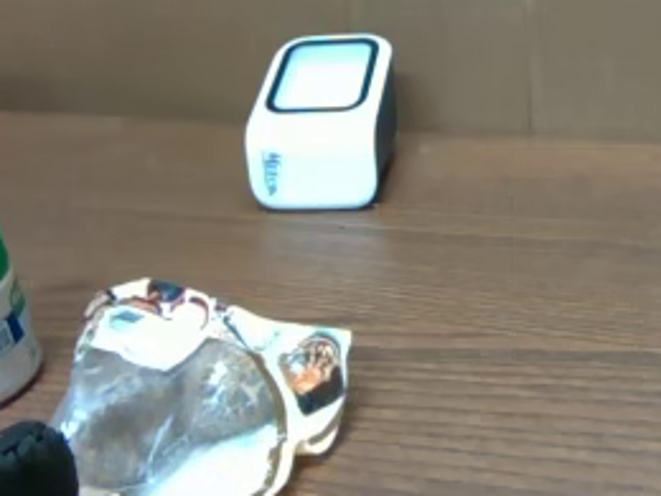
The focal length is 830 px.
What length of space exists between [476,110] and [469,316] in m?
0.262

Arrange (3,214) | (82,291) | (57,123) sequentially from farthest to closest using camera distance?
1. (57,123)
2. (3,214)
3. (82,291)

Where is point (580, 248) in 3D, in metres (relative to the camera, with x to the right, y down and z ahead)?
(0.152, 0.001, 0.487)

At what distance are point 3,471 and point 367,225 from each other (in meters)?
0.468

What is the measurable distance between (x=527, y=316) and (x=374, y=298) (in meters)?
0.089

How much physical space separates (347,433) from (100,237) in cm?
28.3

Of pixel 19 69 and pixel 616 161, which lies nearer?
pixel 616 161

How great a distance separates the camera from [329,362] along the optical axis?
0.392 metres

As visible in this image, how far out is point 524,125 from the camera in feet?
2.117

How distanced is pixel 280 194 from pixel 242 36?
0.210m

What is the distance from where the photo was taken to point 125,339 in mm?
392

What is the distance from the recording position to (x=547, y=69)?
61.3cm

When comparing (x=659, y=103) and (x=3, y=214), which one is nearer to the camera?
(x=659, y=103)

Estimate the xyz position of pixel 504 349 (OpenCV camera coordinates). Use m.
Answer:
(0.089, 0.052, 0.417)

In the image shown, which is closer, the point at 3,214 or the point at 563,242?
the point at 563,242

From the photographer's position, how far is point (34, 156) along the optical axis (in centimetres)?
75.3

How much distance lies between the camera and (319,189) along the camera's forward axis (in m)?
0.570

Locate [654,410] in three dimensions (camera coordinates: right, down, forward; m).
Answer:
(0.146, 0.074, 0.360)

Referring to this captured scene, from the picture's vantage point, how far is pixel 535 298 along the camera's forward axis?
1.476ft

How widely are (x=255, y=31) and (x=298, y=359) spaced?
40.1 centimetres

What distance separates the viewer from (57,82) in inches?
33.59

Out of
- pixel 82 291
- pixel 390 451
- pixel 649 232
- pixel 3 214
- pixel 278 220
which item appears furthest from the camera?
pixel 3 214

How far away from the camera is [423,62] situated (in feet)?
2.157
